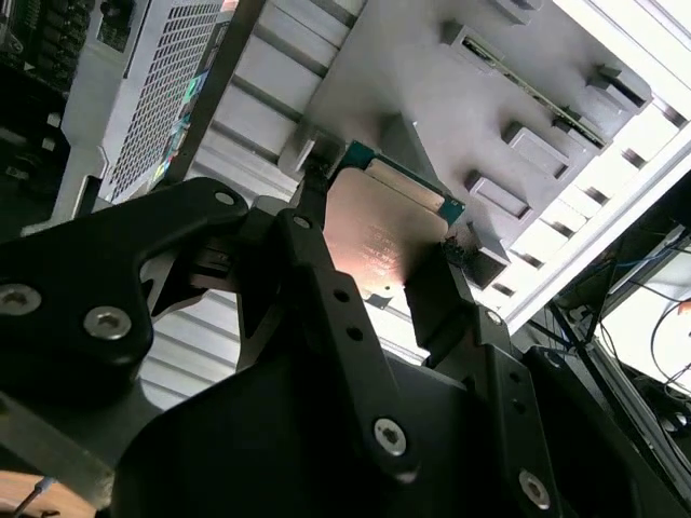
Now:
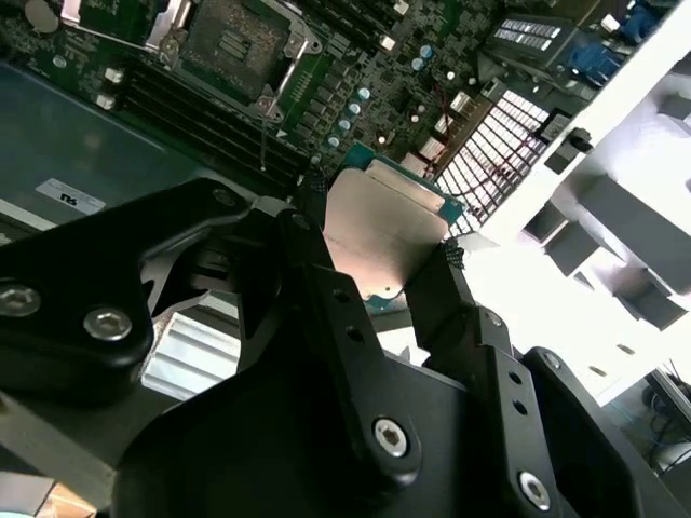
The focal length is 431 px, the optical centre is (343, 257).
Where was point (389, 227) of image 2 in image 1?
moved
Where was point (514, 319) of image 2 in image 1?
hidden
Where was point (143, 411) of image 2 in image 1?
on the gripper
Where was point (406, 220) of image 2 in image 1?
moved
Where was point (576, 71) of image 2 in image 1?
out of view
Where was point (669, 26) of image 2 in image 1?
out of view
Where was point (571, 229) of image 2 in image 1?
hidden
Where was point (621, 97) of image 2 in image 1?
out of view
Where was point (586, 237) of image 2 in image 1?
hidden
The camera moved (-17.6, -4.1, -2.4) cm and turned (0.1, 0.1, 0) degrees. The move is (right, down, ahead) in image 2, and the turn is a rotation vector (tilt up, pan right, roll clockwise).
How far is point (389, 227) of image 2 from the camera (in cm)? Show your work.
In image 1: it moved, so can't triangulate
Estimated depth ≈ 14.4 cm
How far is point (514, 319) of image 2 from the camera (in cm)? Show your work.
In image 1: hidden, so can't triangulate
Estimated depth ≈ 44.5 cm
